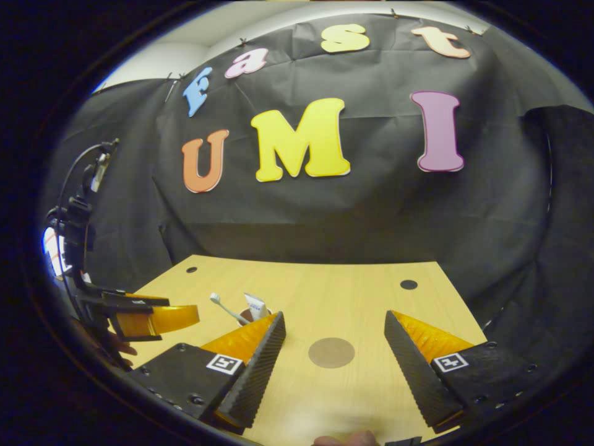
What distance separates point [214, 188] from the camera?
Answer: approx. 30 in
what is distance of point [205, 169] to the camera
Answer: approx. 30 in
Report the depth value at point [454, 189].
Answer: approx. 18 in
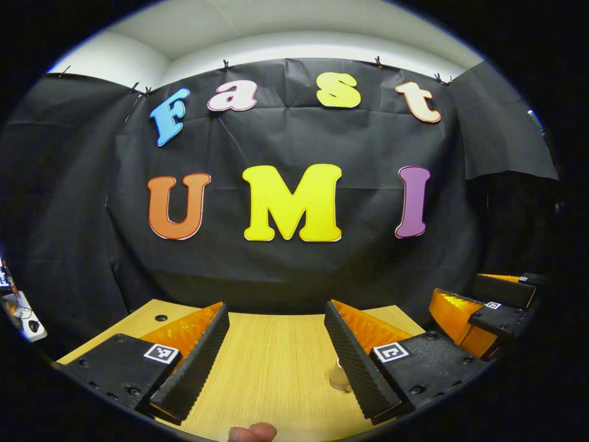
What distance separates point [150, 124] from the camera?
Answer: approx. 19 in
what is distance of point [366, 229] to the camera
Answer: approx. 20 in
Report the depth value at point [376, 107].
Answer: approx. 19 in
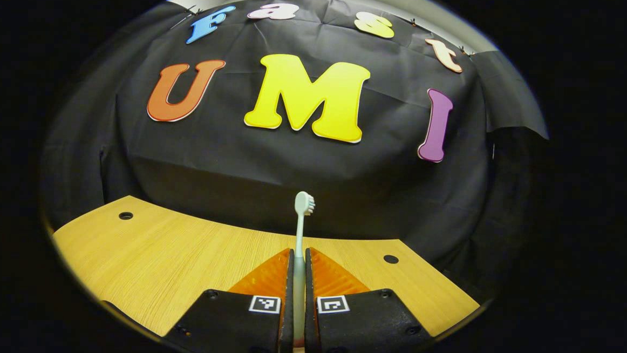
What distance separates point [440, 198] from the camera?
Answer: approx. 20 in
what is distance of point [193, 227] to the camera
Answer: approx. 14 in
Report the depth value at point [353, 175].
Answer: approx. 21 in
